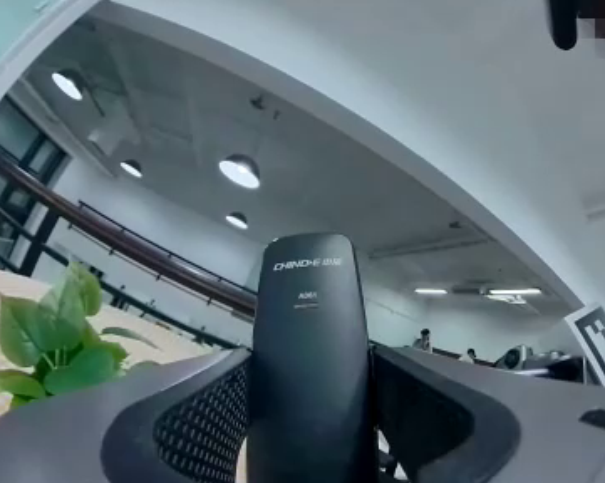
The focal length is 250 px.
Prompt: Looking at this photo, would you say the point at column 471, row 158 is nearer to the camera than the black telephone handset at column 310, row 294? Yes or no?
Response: No

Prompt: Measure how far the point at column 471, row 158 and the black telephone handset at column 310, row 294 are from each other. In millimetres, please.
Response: ~2126 millimetres

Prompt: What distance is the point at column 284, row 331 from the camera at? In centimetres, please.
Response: ~9.9 centimetres

